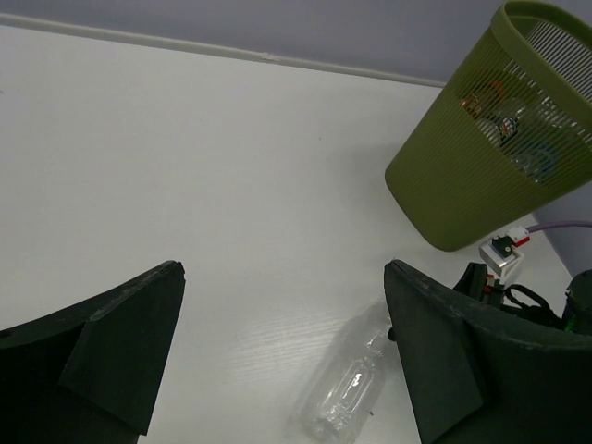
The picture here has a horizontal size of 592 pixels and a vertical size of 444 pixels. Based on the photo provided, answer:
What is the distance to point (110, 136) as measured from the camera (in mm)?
496

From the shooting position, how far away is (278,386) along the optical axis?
0.406 meters

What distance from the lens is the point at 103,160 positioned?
473 millimetres

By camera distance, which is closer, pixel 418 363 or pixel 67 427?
pixel 67 427

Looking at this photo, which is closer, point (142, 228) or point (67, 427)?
point (67, 427)

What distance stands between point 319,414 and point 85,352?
0.371m

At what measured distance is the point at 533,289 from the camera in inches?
25.37

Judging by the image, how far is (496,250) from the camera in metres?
0.417

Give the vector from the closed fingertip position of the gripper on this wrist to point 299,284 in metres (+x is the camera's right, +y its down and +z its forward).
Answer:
(0.007, 0.060, 0.333)

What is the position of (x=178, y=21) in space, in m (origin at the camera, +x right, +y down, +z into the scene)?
(-0.216, -0.368, 0.641)

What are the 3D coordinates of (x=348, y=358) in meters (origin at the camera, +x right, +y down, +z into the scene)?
(0.060, 0.158, 0.435)

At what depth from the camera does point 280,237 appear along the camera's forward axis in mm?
509

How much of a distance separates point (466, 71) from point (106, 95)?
0.507 m

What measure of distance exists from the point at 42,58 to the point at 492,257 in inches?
26.41

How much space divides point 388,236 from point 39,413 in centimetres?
55.1

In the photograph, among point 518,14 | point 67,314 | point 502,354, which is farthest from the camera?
point 518,14

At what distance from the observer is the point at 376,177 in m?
0.645

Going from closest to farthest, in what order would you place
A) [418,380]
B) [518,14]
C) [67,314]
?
1. [67,314]
2. [418,380]
3. [518,14]

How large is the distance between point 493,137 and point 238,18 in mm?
499

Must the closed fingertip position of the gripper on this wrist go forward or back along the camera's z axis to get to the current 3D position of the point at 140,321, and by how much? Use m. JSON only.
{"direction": "back", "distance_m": 0.041}

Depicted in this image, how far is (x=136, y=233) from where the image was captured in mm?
438

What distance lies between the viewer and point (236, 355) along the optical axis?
407mm

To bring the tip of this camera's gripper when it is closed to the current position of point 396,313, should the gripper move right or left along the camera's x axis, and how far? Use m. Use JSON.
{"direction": "right", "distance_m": 0.043}

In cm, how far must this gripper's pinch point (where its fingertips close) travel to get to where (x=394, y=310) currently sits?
4.7

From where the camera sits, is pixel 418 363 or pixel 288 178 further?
pixel 288 178

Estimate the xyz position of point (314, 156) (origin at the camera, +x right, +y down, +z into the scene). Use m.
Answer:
(0.028, -0.120, 0.618)

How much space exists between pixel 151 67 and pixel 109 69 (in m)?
0.065
